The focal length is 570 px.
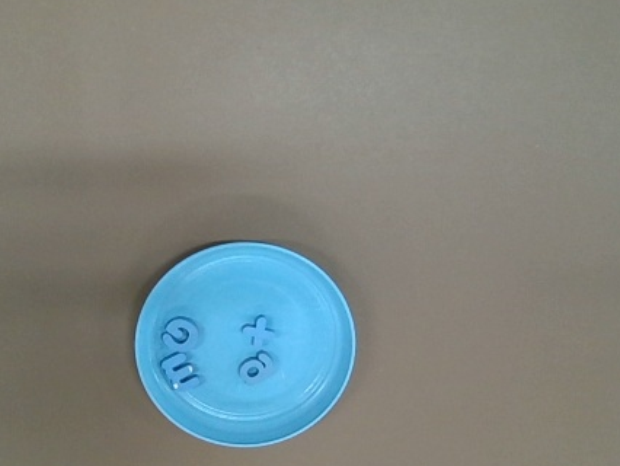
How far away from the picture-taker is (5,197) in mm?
470

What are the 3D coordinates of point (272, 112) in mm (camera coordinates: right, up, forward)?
(-32, 101, 485)

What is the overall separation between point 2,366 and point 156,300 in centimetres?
16.4

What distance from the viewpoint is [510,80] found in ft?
1.653

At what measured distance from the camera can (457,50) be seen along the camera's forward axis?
0.494m

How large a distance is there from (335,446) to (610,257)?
0.319 meters

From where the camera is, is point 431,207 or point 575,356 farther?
point 575,356

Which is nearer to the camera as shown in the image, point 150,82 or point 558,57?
point 150,82

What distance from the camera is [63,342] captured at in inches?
19.65

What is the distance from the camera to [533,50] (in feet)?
1.646

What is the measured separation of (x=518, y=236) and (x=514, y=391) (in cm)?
15.7

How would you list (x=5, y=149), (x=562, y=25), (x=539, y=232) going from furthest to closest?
1. (x=539, y=232)
2. (x=562, y=25)
3. (x=5, y=149)

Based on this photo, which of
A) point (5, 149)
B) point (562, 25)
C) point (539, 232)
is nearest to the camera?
point (5, 149)

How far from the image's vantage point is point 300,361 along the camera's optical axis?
0.525 metres

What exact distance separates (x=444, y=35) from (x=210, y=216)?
0.249 meters

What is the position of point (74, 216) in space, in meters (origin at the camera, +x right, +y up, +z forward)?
(-0.205, 0.015, 0.480)

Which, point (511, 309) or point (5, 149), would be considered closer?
point (5, 149)

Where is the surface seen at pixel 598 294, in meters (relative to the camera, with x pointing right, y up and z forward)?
(0.275, -0.060, 0.552)

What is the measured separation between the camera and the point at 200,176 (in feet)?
1.599

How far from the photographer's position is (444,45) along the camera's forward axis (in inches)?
19.38

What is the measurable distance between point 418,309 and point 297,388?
13.6 centimetres

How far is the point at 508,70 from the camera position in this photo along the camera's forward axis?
50.2 cm

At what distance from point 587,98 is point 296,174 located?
0.262m
